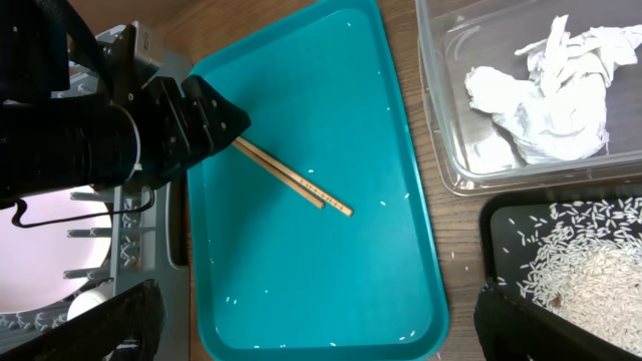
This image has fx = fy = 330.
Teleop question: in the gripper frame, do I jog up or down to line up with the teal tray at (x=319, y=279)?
Down.

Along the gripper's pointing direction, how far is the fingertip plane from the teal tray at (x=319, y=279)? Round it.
8 inches.

